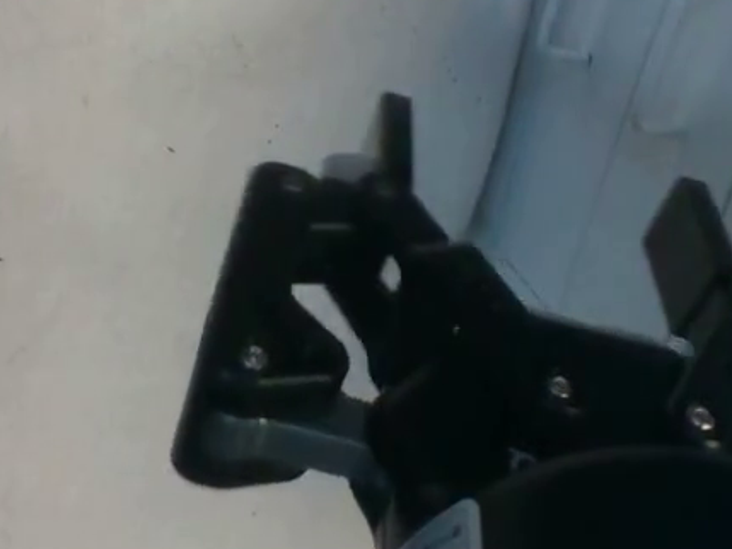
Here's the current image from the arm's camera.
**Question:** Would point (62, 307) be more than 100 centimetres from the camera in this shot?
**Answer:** No

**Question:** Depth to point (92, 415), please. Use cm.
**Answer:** It's roughly 57.7 centimetres from the lens.

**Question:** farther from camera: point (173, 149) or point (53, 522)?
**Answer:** I think point (53, 522).

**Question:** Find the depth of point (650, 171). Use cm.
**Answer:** Around 45.1 centimetres.

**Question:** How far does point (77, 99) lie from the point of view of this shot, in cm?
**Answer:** Point (77, 99) sits about 47.4 centimetres away.

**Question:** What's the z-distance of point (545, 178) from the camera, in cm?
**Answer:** It's 52.9 centimetres away.

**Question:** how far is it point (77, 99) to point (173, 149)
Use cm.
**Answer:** Looks like 5.0 centimetres.

